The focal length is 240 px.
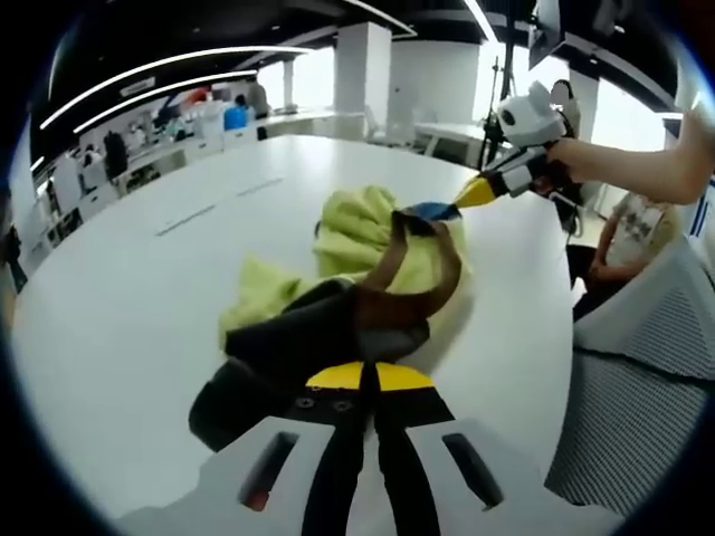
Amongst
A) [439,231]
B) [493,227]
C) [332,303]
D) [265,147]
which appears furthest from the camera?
[265,147]

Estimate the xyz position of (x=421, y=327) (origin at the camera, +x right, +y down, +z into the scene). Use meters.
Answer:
(0.037, 0.043, 0.153)

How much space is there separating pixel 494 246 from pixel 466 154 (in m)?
2.487

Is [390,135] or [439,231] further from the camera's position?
[390,135]

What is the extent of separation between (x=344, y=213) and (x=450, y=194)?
263 mm

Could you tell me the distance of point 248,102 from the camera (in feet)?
9.947

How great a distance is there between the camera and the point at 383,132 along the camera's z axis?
327.8 cm

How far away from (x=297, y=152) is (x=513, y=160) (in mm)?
640

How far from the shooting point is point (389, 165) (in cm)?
56.2

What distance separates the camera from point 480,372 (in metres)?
0.158

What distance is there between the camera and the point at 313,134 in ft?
8.788

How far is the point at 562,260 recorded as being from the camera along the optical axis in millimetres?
276

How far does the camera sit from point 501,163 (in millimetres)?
242

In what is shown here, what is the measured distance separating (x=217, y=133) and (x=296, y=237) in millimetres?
2338

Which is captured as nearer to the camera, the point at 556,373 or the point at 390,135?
the point at 556,373

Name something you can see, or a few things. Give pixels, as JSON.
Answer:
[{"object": "bare forearm", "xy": [631, 168]}]

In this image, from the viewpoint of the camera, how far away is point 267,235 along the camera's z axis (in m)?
0.296

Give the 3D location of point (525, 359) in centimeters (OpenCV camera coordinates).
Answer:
(13.8, 8.3, 16.1)
